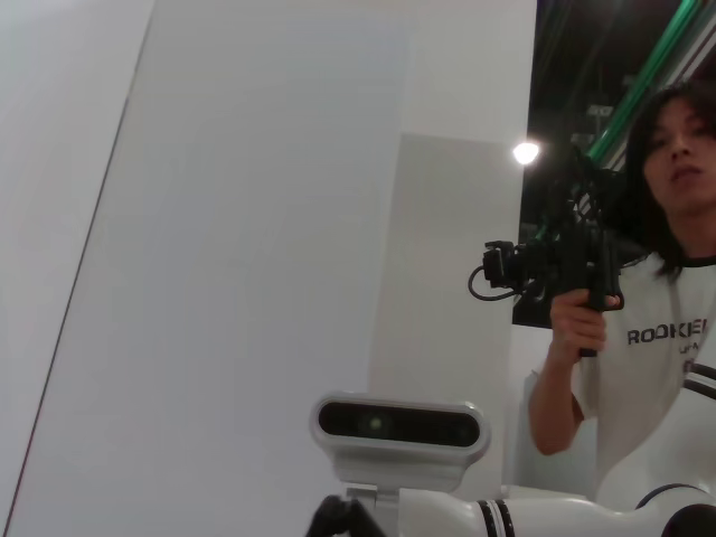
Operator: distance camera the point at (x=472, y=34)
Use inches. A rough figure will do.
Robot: 85 inches
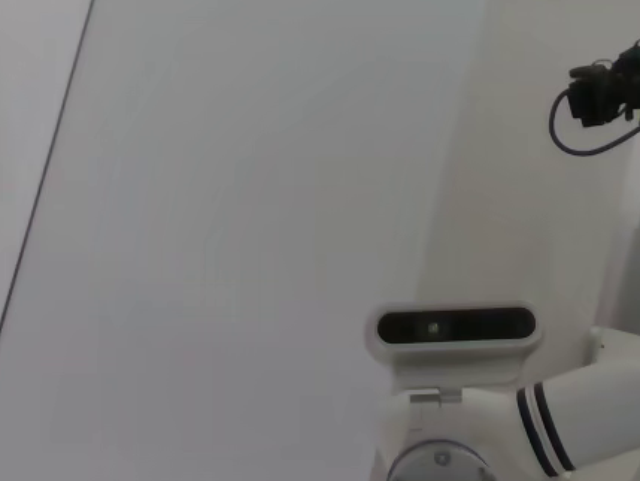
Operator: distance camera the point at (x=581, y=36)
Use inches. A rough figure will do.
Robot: 74 inches
